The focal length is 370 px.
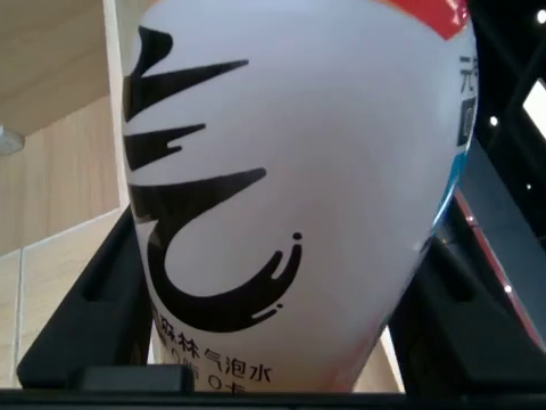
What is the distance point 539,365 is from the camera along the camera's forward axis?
70mm

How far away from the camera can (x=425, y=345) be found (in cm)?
8.3

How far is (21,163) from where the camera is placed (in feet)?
3.837

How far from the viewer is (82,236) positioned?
0.346 meters

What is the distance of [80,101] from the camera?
1.137 meters

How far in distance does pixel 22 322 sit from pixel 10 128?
1.078 metres

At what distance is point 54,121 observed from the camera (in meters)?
1.170

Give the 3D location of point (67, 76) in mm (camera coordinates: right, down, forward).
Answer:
(-609, -380, 1052)

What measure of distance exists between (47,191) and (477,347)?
4.116 ft

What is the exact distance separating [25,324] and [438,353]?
0.377 meters

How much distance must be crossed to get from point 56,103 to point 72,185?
27.7cm

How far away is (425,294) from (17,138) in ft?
4.594

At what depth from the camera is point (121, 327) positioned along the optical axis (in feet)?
0.231

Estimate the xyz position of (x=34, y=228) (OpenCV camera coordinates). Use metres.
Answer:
(-0.708, 0.069, 1.045)

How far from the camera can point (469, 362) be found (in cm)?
7.0

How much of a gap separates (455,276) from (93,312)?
7.9 centimetres

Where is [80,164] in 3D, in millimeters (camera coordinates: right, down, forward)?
(-590, -123, 1089)

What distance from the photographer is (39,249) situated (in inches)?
14.10
